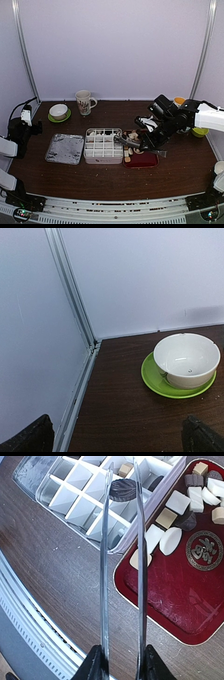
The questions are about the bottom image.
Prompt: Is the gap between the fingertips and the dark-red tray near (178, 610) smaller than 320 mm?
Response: yes

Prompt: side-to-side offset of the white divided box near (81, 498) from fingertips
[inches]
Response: Close to 2.2 in to the left.

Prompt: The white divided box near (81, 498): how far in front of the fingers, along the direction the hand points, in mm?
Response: 157 mm more.

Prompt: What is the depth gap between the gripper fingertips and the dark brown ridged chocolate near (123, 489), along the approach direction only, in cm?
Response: I'd say 9.7 cm.

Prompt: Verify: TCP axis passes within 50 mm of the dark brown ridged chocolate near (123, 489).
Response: no

